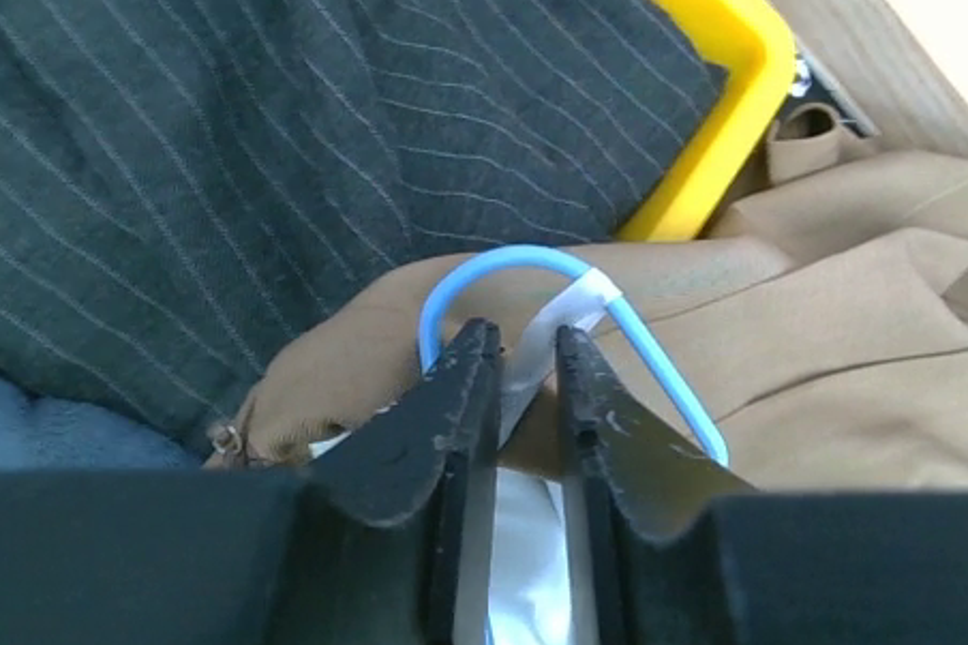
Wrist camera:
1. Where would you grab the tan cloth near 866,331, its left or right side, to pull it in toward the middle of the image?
left
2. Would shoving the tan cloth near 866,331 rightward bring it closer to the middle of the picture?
no
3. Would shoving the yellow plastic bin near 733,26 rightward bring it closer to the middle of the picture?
no
